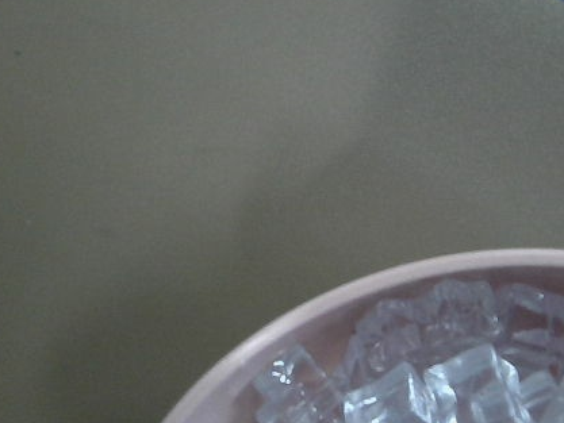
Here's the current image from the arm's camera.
**Question:** How far away from the viewer does the surface at (238, 341) sit? No need to be exact.
**Answer:** 9 inches

**Question:** How far into the scene is the surface at (470, 112), counting from the camera? No need to be exact.
**Answer:** 9 inches

**Question:** If you measured straight from the surface at (470, 112) to the surface at (268, 207) with a ruler, what would you get? No need to be exact.
**Answer:** 3 inches

**Question:** Estimate depth: the surface at (213, 199). No need to be exact.
**Answer:** 9 inches

**Question:** Find the distance between the surface at (451, 126) and the camera. No need to be exact.
**Answer:** 9 inches

**Question:** What's the distance to the surface at (417, 137) from the camera position? No need to be exact.
**Answer:** 9 inches

**Question:** How far is it from the surface at (238, 341) over to the surface at (417, 137)? No need to be exact.
**Answer:** 4 inches

